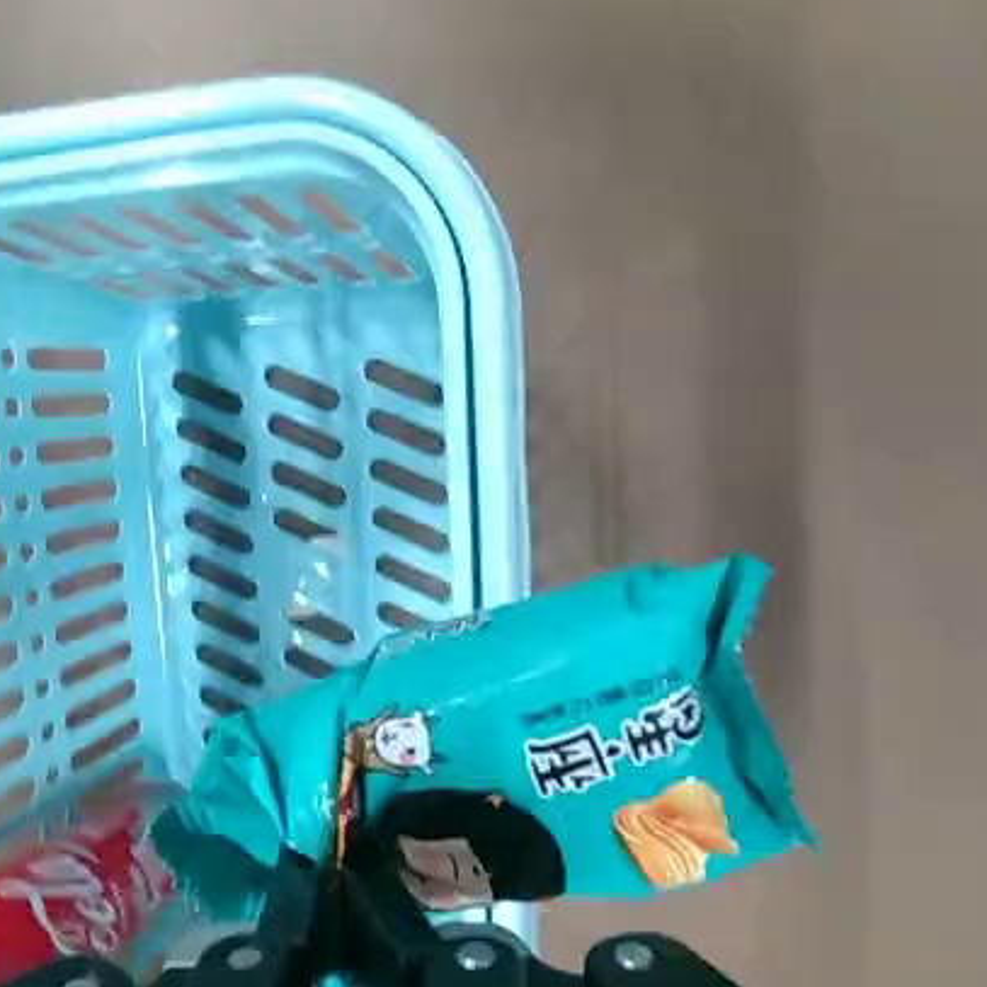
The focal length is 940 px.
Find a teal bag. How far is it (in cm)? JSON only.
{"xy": [558, 743], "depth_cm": 13.5}
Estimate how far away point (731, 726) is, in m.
0.136
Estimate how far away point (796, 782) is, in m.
0.403
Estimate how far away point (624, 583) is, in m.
0.144
